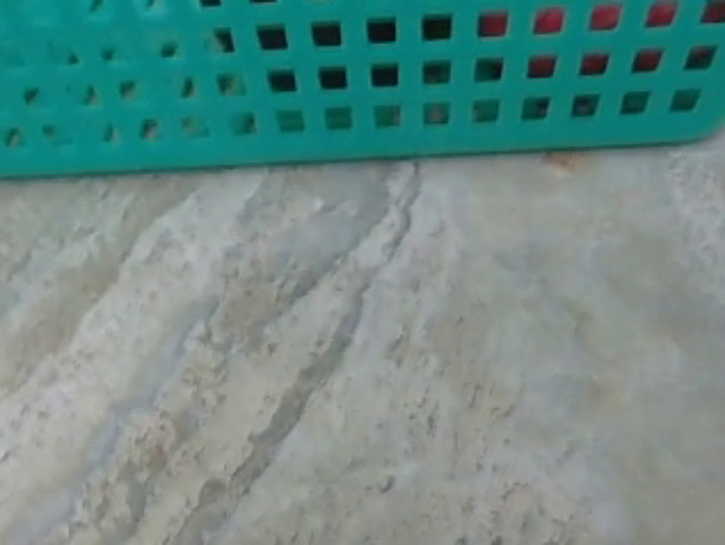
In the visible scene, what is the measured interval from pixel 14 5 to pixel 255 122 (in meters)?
0.060

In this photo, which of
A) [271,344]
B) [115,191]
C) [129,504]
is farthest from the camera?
[115,191]

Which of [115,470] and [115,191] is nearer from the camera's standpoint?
[115,470]

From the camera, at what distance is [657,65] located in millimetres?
184

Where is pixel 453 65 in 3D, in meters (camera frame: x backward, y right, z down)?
(-0.179, 0.018, -0.042)

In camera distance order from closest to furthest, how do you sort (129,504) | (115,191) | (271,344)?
(129,504)
(271,344)
(115,191)

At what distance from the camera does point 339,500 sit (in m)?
0.158

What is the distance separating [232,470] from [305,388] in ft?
0.069

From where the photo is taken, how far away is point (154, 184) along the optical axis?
214mm

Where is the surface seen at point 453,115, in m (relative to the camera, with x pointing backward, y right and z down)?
(-0.195, 0.020, -0.034)

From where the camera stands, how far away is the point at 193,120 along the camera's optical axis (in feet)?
0.659

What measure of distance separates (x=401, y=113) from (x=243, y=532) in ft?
0.301

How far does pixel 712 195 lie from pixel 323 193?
8.7cm

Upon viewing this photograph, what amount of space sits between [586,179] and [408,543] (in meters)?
0.095

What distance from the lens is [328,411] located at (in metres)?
0.170

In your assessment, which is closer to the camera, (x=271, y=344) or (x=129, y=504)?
(x=129, y=504)

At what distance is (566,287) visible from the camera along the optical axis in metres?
0.185

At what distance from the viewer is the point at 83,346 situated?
0.183m

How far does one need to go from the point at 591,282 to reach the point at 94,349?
4.02 inches

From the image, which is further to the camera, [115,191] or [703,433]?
[115,191]

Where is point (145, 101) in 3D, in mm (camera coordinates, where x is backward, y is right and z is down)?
(-188, -46, -36)

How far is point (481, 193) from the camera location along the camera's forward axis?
0.671 feet

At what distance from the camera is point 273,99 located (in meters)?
0.187
